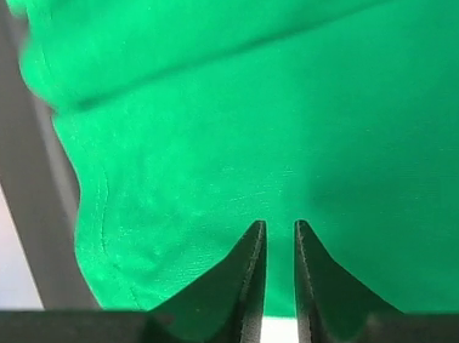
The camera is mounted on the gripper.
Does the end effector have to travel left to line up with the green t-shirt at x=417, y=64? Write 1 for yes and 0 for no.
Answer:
0
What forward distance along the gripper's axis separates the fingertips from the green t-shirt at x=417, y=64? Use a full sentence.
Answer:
Measured along the approach axis, the fingertips are short of the green t-shirt at x=417, y=64 by 3.2 cm.
